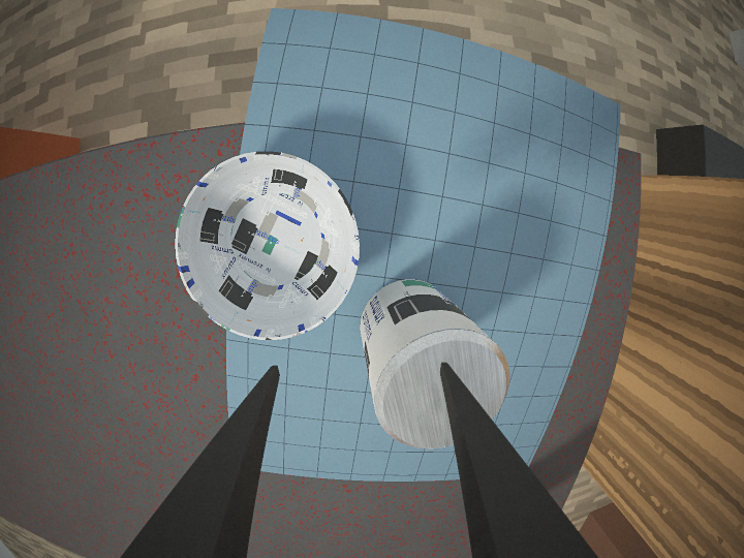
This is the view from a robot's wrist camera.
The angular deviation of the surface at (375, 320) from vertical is 0 deg.
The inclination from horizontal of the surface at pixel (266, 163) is 68 deg.
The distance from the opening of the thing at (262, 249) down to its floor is 5 cm.
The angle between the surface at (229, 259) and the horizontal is 52 deg.
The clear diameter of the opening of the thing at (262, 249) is 11 cm.
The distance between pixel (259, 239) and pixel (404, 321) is 12 cm.
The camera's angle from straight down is 15 deg.
